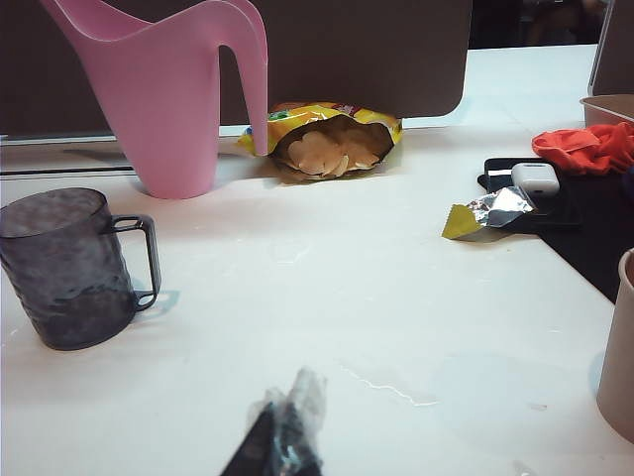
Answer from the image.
the surface at (14, 284) camera depth: 30.9 centimetres
depth at the surface at (197, 217): 51.2 centimetres
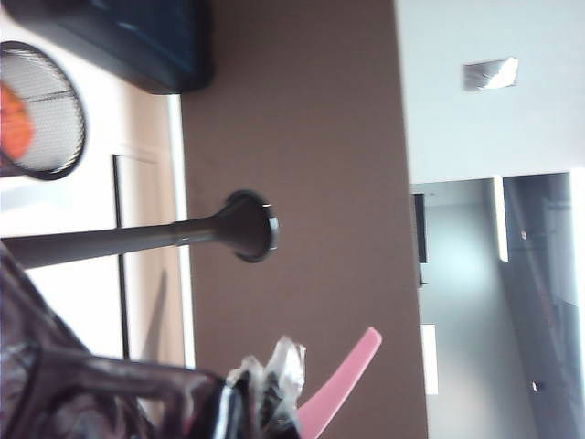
the surface at (462, 295) camera depth: 422.8 centimetres
depth at the surface at (156, 175): 57.7 centimetres
